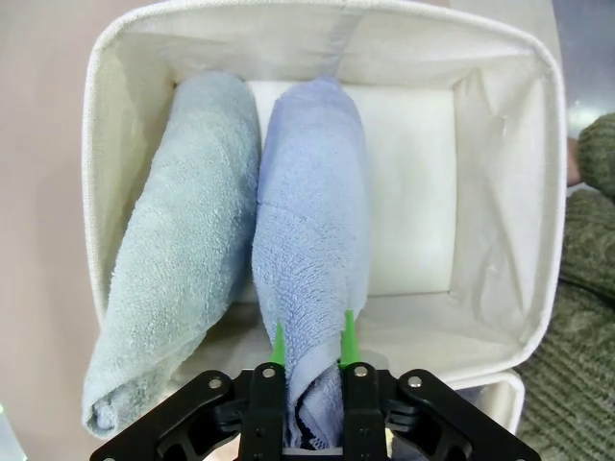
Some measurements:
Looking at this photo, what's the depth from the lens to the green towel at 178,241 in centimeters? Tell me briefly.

16.1 cm or so.

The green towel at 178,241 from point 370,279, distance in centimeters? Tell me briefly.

20.0 cm

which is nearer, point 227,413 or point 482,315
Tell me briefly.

Point 227,413 is nearer the lens.

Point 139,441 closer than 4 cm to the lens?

no

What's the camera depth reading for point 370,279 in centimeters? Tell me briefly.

About 31.7 cm.

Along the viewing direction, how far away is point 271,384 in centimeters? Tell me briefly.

Roughly 9.8 cm.

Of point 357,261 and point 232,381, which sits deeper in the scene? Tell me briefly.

Point 357,261 is the farther one.

